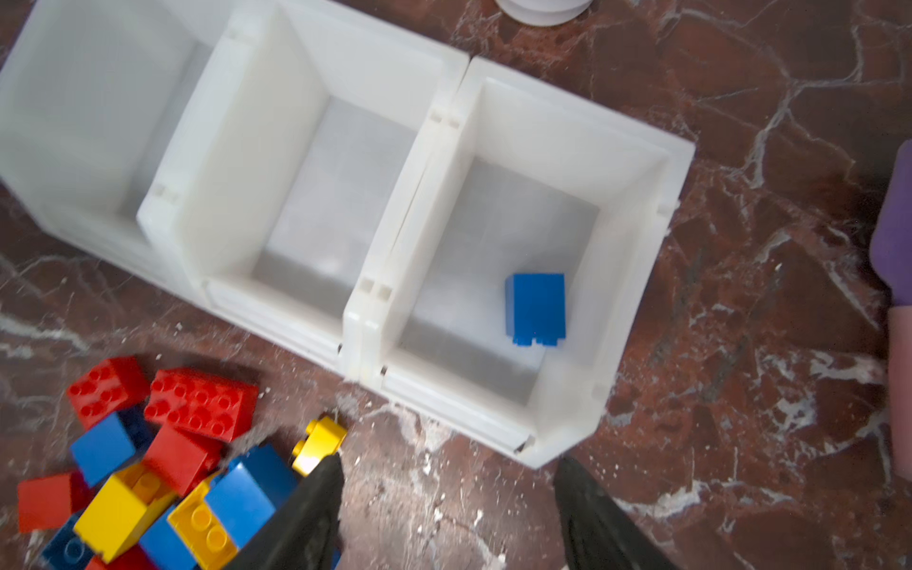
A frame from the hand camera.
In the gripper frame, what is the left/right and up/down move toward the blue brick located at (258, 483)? left by 0.117 m; down by 0.109 m
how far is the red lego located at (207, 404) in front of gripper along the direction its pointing 0.103 m
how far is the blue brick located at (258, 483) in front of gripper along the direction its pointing 0.069 m
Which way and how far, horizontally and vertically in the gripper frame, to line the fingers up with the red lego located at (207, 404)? left by 0.161 m; down by 0.080 m
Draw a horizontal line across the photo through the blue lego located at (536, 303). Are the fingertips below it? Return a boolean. true
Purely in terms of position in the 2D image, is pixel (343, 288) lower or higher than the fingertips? higher
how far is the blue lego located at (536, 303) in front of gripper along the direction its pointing 0.111 m
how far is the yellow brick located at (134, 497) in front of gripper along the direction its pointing 0.067 m
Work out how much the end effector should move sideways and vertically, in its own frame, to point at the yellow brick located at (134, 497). left by 0.199 m; down by 0.119 m
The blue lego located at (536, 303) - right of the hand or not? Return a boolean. true
